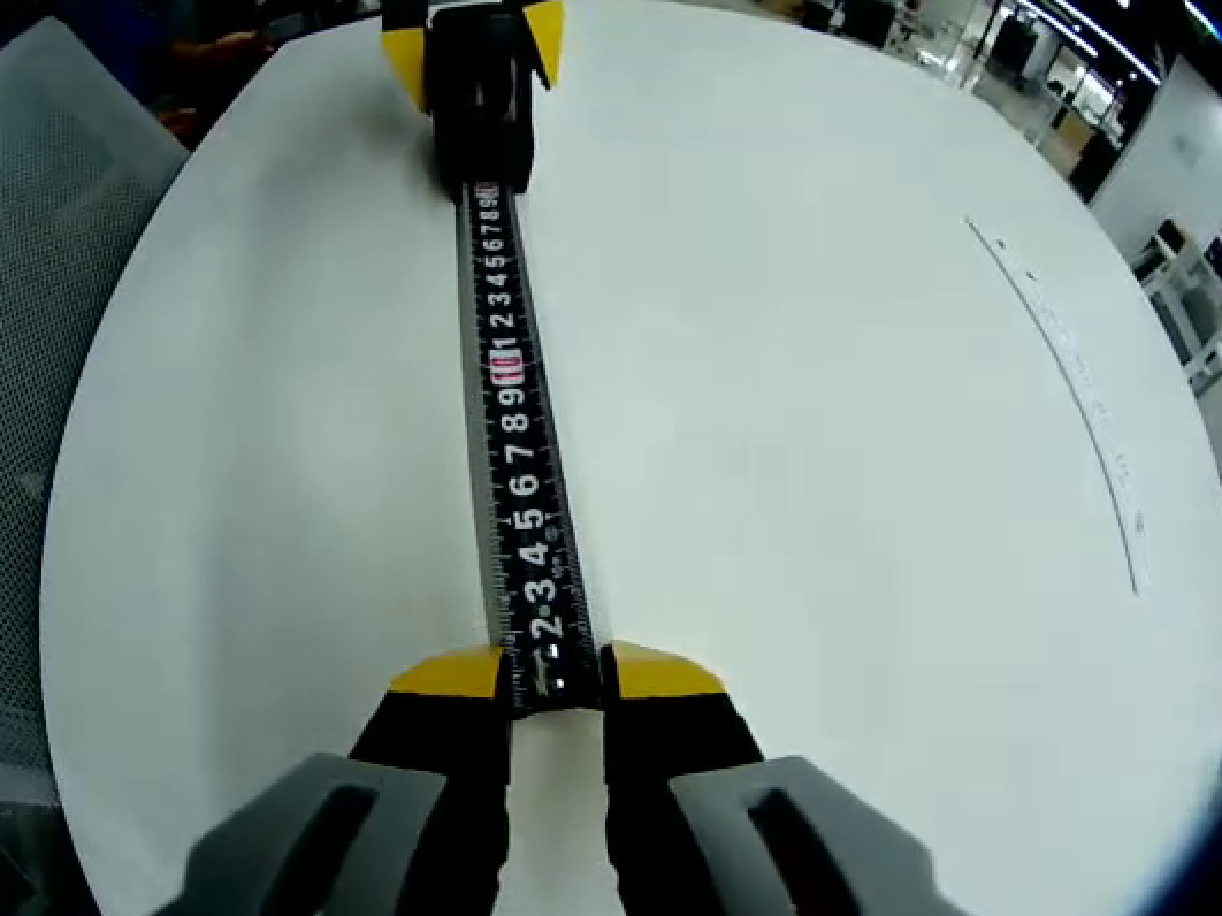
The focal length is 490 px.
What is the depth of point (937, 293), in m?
0.202
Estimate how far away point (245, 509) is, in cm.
14.5
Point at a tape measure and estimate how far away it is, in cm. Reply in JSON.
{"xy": [535, 578], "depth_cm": 11.9}
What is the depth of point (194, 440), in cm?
15.6
